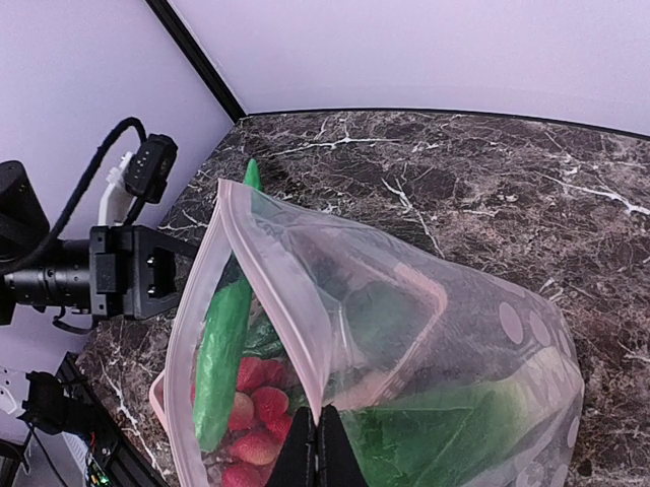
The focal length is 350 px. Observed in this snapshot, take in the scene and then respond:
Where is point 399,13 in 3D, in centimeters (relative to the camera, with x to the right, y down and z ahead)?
(13.1, -35.9, 45.1)

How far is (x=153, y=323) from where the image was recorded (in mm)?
542

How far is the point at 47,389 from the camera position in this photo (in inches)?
15.09

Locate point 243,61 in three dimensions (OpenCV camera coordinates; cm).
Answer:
(-16.3, -41.2, 70.1)

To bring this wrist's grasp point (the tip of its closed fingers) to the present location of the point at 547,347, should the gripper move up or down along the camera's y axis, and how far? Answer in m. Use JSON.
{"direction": "down", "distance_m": 0.045}

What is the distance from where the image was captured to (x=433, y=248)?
0.413 metres

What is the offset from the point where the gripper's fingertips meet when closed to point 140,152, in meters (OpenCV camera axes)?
(-0.136, -0.122, 0.146)

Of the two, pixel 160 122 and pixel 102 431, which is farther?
pixel 160 122

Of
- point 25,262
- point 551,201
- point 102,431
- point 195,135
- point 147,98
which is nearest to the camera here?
point 25,262

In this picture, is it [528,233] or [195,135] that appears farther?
[195,135]

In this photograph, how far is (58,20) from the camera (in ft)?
1.497

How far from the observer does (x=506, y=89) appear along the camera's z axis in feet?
1.524

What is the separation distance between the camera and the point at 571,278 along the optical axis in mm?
314

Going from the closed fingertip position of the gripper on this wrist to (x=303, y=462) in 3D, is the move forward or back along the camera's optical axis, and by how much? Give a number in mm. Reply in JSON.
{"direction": "back", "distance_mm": 29}

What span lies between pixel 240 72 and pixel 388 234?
0.566m

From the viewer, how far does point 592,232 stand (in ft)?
1.069

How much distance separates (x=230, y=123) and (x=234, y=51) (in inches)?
8.96

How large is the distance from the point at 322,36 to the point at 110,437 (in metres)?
0.776

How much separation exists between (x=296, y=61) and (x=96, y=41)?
0.430 metres

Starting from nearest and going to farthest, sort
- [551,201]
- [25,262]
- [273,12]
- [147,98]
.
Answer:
1. [25,262]
2. [551,201]
3. [273,12]
4. [147,98]

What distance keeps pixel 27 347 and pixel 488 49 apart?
3.325ft

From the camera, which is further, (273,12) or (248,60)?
(248,60)

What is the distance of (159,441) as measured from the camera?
40.4cm

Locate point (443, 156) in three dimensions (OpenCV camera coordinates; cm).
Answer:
(19.1, -13.1, 48.7)

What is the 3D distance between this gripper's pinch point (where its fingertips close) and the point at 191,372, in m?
0.101

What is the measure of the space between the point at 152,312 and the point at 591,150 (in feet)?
1.855

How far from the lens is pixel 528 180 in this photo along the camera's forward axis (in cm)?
40.5
